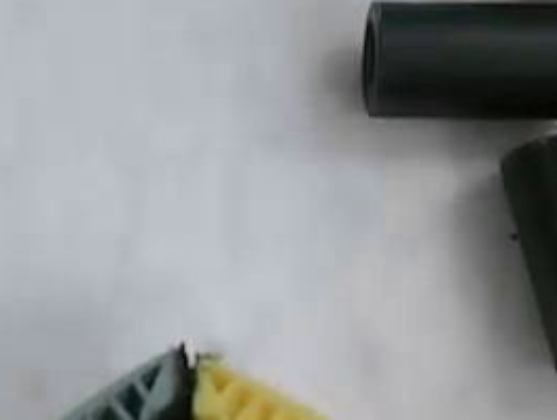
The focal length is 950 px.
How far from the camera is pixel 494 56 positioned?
0.144 m

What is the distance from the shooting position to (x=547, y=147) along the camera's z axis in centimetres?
14.4

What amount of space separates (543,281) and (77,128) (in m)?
0.076

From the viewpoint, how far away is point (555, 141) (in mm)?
144

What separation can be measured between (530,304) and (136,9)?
0.258ft

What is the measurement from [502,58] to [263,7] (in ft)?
0.130

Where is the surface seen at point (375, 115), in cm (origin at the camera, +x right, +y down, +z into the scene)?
(1.5, -1.5, 14.9)

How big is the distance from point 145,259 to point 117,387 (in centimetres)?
2.7

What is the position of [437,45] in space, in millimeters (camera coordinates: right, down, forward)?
(24, -24, 143)

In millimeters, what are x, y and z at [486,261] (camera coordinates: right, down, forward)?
(32, 8, 150)

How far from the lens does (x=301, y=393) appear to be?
5.72 inches

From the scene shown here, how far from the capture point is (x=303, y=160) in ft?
0.499

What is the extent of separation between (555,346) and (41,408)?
7.8 centimetres

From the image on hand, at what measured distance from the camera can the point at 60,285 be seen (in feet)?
0.482

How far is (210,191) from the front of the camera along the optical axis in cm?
15.1

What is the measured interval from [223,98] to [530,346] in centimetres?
6.2

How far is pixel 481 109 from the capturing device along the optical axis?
0.481 feet

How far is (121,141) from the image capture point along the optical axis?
152 mm
